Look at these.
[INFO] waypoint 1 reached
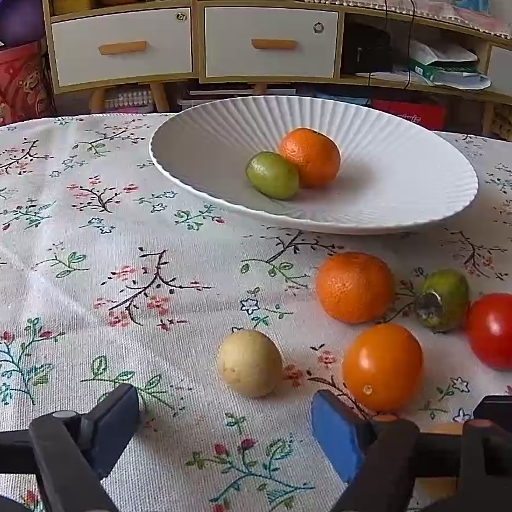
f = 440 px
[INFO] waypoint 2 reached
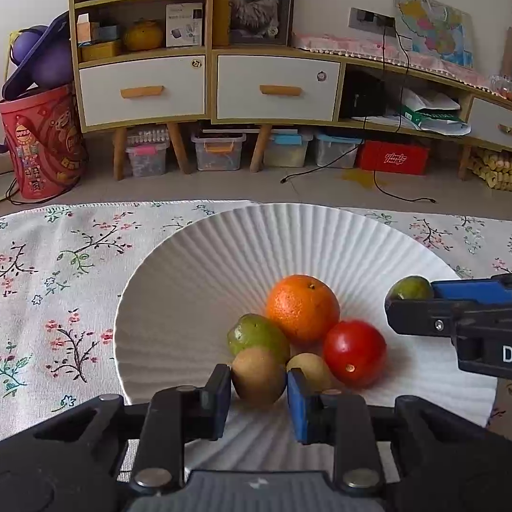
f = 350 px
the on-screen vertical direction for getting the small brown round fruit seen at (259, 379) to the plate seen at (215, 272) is up
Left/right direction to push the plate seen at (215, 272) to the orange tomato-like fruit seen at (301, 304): right.
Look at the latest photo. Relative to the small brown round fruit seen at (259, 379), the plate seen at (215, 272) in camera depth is farther.
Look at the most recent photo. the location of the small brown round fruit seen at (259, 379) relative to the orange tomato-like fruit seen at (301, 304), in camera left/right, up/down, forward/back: 2.3 centimeters to the left, 3.1 centimeters down and 4.5 centimeters back
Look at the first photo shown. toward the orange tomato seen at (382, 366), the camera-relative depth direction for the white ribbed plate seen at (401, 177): closer
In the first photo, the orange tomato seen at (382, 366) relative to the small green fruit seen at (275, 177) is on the right.
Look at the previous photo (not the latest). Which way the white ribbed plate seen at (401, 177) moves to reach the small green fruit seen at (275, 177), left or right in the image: left.
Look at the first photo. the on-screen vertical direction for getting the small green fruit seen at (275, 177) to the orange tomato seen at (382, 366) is down
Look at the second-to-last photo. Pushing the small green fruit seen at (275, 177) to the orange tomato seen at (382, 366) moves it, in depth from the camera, closer
